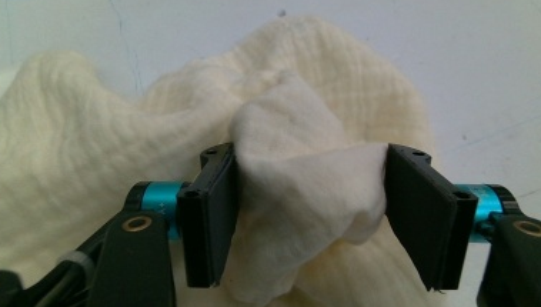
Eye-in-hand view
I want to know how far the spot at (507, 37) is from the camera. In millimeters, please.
Roughly 206 millimeters from the viewpoint.

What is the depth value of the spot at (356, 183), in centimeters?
8.7 centimeters.

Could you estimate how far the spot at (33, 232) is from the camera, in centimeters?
Depth: 10.2 centimeters.

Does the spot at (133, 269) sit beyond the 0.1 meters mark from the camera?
no

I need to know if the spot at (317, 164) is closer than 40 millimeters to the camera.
no

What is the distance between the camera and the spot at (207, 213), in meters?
Around 0.070 meters.

